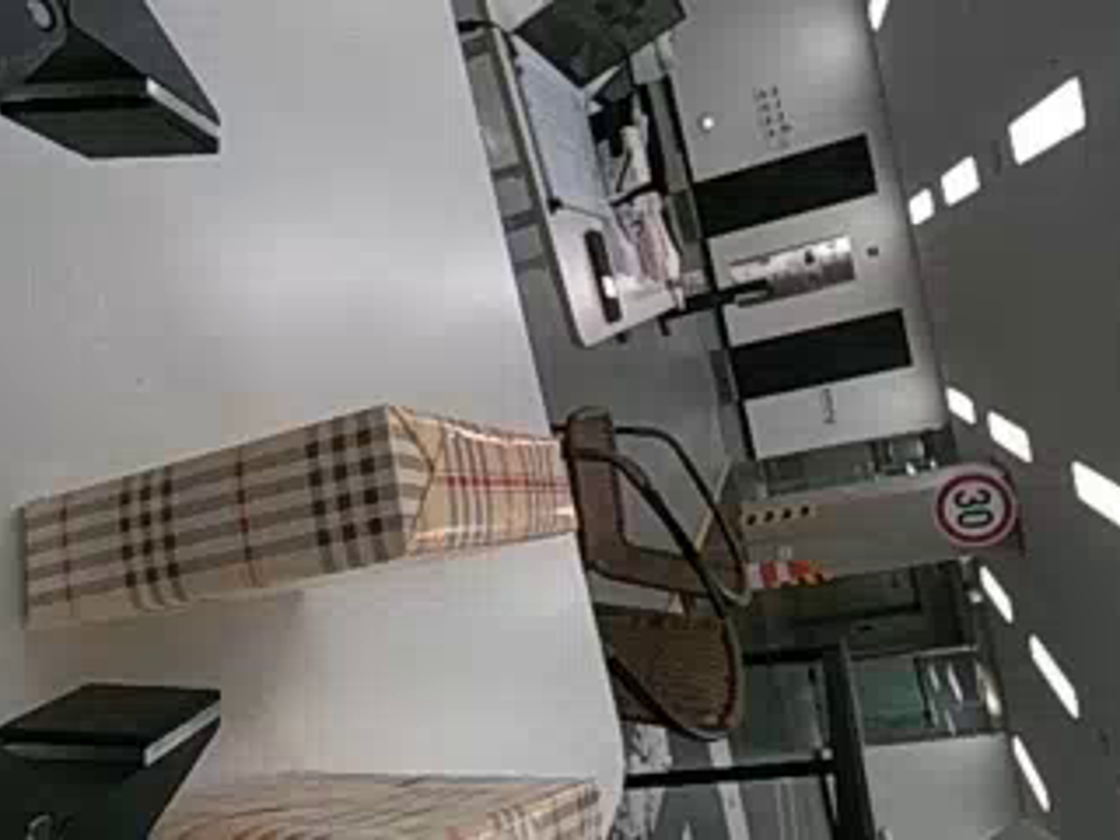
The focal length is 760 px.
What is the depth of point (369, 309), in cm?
36.2
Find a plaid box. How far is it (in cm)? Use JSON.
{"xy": [211, 526], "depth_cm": 15.9}
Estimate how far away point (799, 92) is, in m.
9.209
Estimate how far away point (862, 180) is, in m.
9.183
